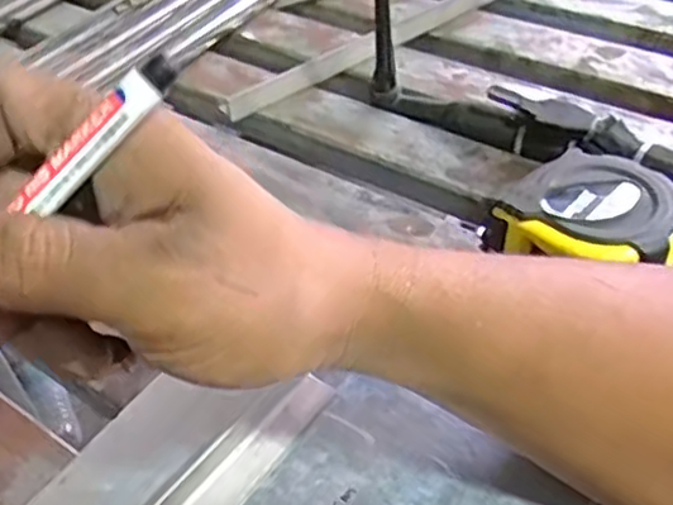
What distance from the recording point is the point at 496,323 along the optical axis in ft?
0.854

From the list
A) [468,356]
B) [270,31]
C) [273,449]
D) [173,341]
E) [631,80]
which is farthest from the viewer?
[270,31]

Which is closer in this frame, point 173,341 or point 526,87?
point 173,341

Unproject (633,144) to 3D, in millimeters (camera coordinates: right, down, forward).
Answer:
(171, -62, 455)

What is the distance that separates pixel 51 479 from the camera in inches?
13.88

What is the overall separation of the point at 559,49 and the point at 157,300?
1.477 feet

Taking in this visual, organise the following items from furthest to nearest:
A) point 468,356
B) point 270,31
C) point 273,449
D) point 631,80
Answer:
point 270,31, point 631,80, point 273,449, point 468,356

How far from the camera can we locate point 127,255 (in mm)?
204

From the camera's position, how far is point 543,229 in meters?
0.386

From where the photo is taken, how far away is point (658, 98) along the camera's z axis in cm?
53.1

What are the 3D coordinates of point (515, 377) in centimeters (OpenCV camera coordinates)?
(6.0, 4.2, 26.4)

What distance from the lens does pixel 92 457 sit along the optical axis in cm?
35.4

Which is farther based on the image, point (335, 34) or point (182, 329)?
point (335, 34)

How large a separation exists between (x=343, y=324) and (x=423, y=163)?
268 mm

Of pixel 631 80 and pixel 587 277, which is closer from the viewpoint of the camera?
pixel 587 277

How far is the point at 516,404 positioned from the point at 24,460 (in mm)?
234

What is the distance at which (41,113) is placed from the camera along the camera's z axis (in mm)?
223

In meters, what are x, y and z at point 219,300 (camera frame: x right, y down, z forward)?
(-0.032, 0.013, 0.212)

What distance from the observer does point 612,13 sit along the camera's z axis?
24.02 inches

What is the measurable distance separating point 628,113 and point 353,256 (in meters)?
0.327

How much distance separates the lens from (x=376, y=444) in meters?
0.348

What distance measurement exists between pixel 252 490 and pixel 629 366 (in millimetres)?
167

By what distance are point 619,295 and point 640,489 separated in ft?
0.234
